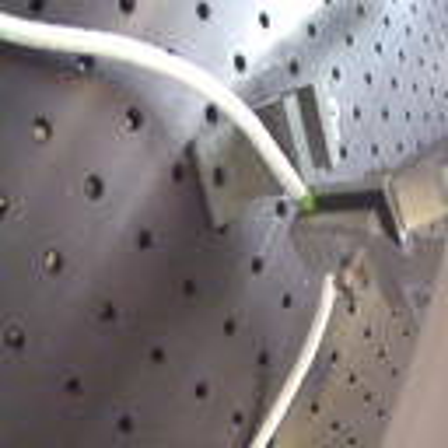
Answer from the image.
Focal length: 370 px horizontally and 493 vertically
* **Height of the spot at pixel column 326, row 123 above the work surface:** 3 centimetres
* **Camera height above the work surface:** 13 centimetres
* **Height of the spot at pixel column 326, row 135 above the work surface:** 3 centimetres
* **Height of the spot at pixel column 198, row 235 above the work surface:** 0 centimetres
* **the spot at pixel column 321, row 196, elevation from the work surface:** 4 centimetres
